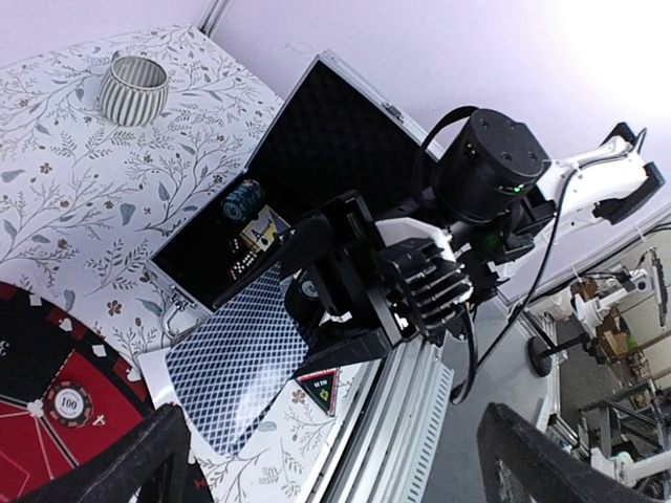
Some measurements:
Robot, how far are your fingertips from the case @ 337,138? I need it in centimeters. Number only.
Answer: 35.8
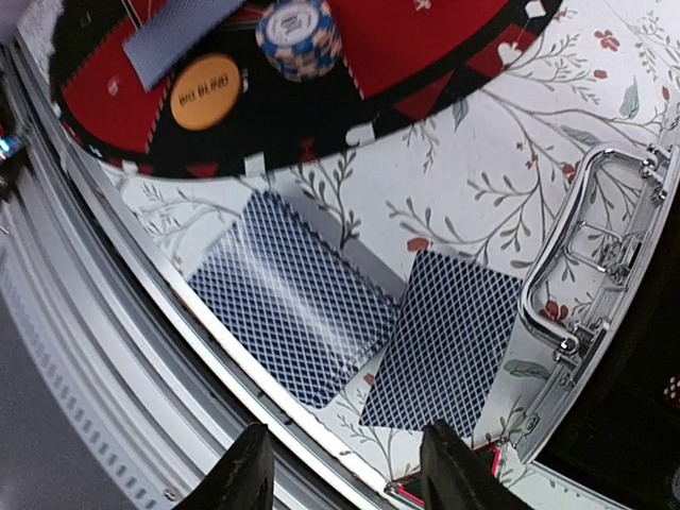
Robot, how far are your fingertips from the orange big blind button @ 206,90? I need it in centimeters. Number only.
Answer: 19.5
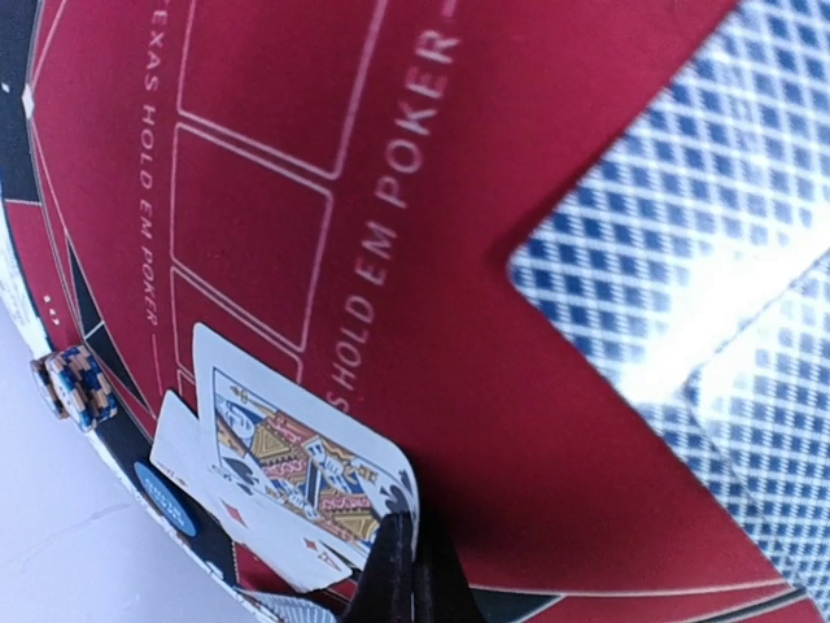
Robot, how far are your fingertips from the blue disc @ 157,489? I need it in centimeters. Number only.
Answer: 16.4
